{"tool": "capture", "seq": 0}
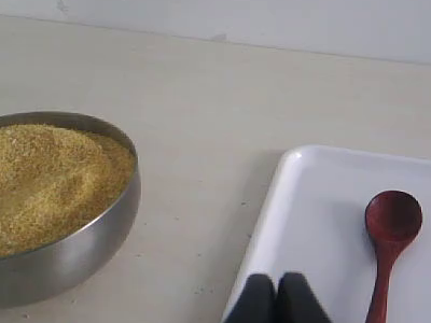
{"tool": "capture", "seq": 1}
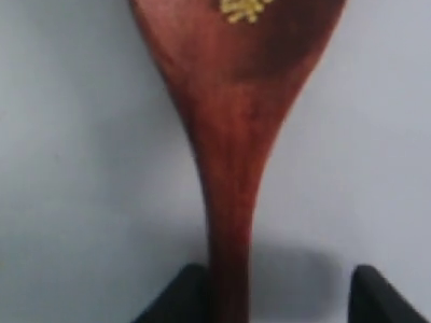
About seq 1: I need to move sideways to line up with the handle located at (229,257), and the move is 0.010 m left.
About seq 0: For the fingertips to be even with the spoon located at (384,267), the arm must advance 0.210 m.
